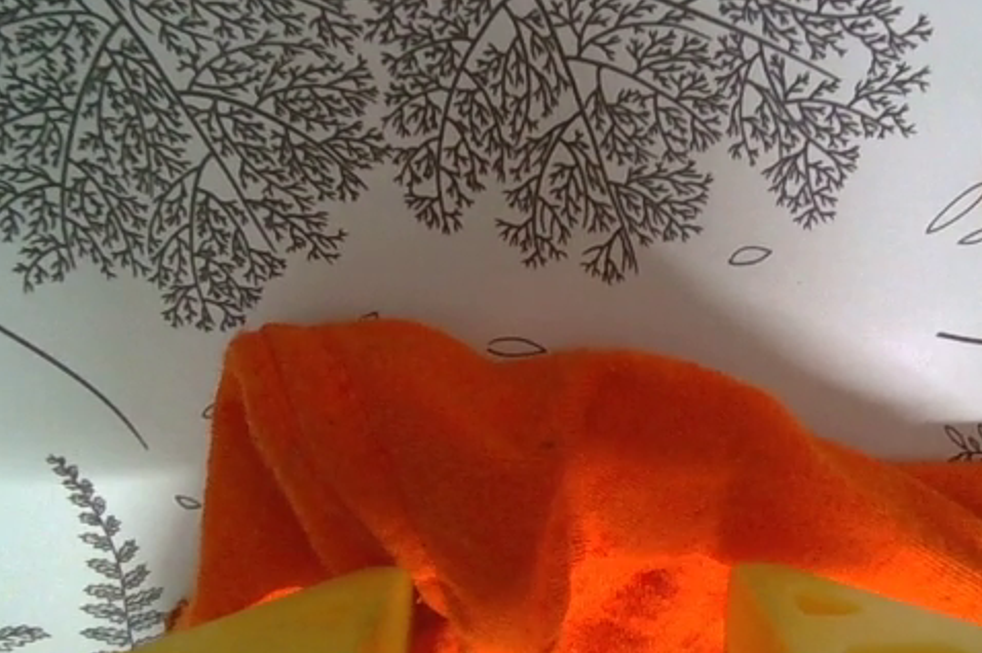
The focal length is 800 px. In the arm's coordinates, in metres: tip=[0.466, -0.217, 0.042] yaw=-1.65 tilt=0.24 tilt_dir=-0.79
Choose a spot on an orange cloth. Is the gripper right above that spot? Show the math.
Orange cloth: pixel (572, 500)
Where the gripper would land: (573, 599)
Offset right in the picture ≈ 0.000 m
Offset up in the picture ≈ 0.011 m
Picture right, in the arm's axes = (cos(yaw), sin(yaw)) = (cos(-1.65), sin(-1.65)) = (-0.079, -0.997)
Picture up, in the arm's axes = (-sin(yaw), cos(yaw)) = (0.997, -0.079)
Move = offset right · picture right + offset up · picture up = 0.000 · (-0.079, -0.997) + 0.011 · (0.997, -0.079) = (0.011, -0.001) m
Target = tip + move = (0.466, -0.217) + (0.011, -0.001) = (0.477, -0.218) m
Length of the move = √(0.011² + (-0.001)²) = 0.011 m
Lined up (within 0.02 m)? 0.011 < 0.02, so yes
